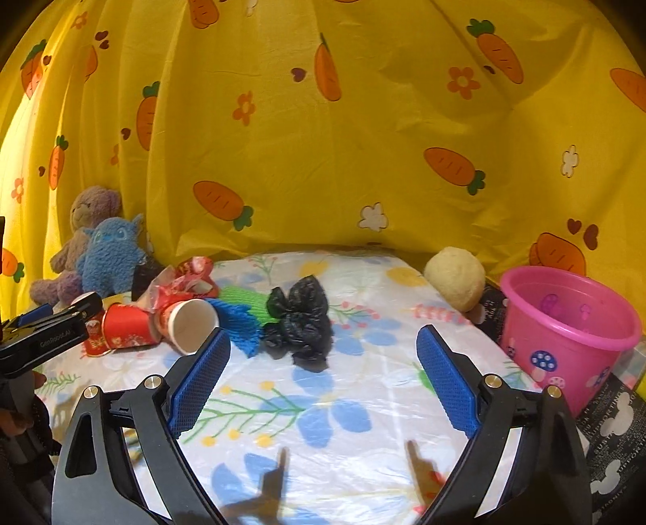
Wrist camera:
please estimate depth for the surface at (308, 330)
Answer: ~27 cm
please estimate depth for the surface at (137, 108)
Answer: ~39 cm
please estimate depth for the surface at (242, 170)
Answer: ~52 cm
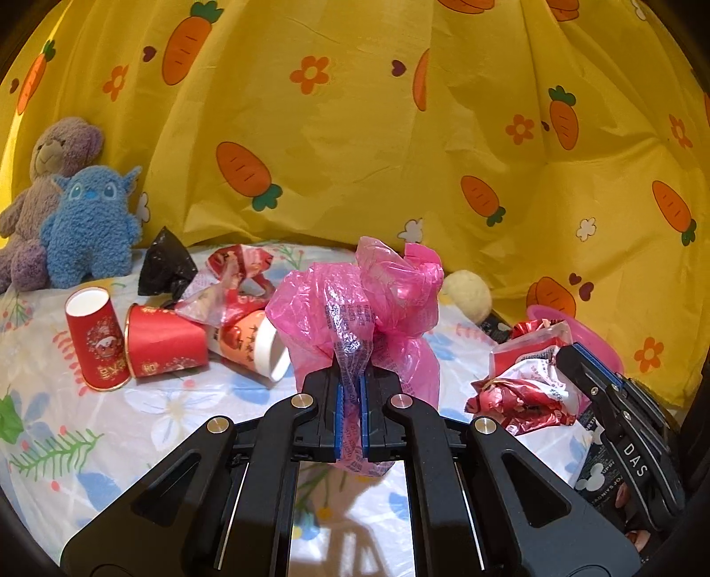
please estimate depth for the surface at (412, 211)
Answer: ~50 cm
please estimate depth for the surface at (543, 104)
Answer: ~42 cm
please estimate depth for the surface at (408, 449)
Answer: ~6 cm
